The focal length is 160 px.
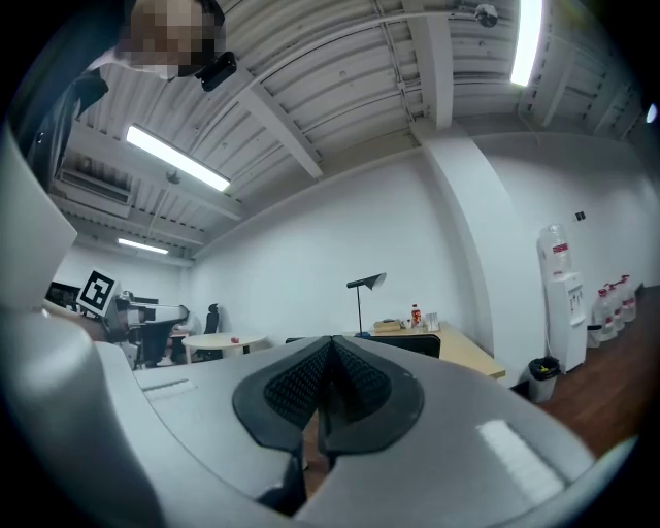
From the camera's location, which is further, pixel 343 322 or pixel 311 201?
pixel 311 201

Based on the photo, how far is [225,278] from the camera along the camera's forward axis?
2.701 meters

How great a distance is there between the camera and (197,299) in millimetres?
3205

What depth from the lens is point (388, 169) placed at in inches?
67.21

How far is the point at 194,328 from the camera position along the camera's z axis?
6.397 ft

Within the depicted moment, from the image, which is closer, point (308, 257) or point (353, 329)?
point (353, 329)

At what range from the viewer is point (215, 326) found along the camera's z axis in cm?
234.0

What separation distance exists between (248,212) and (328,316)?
232.6 centimetres

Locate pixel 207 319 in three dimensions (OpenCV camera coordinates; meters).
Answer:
(-2.493, 1.191, 2.472)

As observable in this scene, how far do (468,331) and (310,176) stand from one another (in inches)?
103.38

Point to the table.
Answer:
(469, 355)

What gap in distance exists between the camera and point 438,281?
4.273ft

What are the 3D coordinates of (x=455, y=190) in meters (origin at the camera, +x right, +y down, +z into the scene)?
(1.106, -0.627, 1.138)

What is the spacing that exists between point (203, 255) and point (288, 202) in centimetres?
302.5

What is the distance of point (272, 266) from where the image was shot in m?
2.191

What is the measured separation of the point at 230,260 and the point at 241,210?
39.04 inches

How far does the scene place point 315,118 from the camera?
1.448 meters

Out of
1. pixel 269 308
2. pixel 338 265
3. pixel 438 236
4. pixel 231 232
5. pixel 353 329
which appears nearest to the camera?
pixel 438 236
